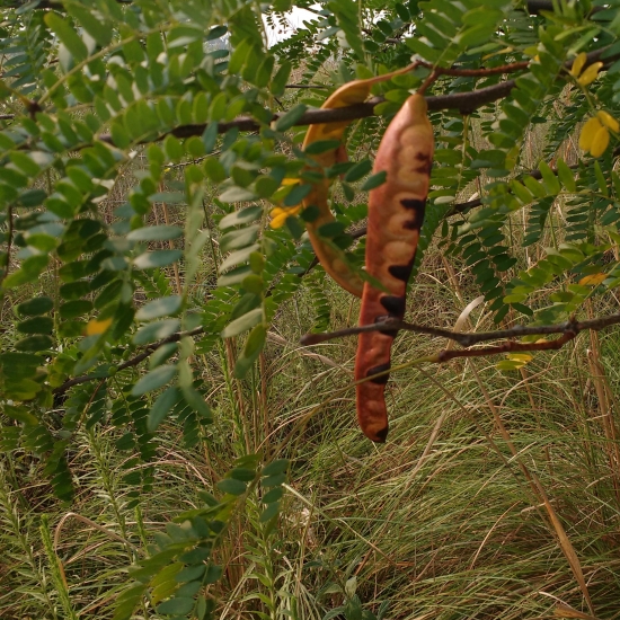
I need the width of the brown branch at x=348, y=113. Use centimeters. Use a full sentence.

The true width of the brown branch at x=348, y=113 is 0.6 cm.

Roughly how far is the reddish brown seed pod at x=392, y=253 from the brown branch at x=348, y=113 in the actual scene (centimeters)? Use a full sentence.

The straight-line distance between the reddish brown seed pod at x=392, y=253 and the brown branch at x=348, y=113 is 5.8 cm.

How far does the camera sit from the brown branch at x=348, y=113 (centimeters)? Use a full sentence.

Seen from the camera, the brown branch at x=348, y=113 lies at a depth of 50.1 cm.

